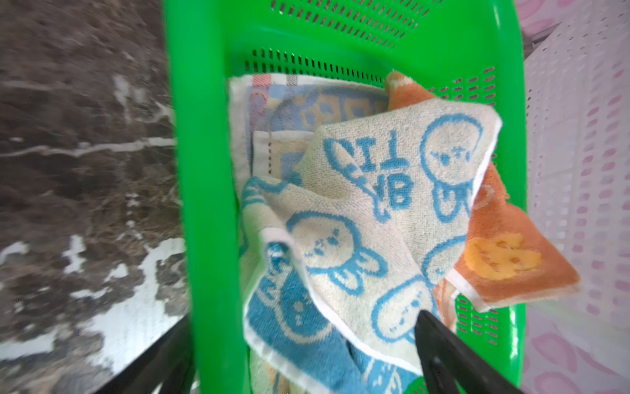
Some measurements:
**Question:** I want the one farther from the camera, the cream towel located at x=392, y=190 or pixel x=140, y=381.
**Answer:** the cream towel located at x=392, y=190

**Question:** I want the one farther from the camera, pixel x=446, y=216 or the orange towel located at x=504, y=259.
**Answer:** the orange towel located at x=504, y=259

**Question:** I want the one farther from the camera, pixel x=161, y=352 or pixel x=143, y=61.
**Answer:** pixel x=143, y=61

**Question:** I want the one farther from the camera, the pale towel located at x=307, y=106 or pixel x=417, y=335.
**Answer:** the pale towel located at x=307, y=106

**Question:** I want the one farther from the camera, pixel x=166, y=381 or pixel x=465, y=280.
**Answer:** pixel x=465, y=280

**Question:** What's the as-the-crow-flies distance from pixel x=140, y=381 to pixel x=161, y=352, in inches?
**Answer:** 0.4 in

